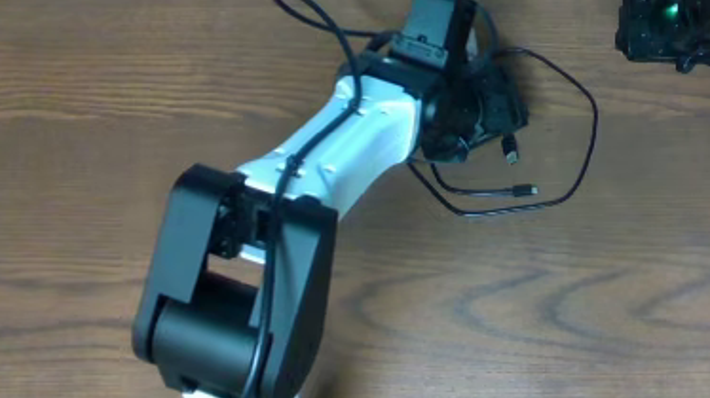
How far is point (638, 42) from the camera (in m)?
0.752
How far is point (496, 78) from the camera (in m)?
0.825
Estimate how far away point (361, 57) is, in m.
0.678
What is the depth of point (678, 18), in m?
0.714
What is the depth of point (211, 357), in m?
0.487
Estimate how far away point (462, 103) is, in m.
0.786
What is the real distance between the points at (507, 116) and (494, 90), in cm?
3.0
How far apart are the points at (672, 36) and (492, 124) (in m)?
0.189
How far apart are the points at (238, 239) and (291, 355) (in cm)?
8.1
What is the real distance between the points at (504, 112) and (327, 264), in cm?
35.1
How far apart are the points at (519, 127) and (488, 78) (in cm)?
5.5
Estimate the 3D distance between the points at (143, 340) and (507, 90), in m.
0.446
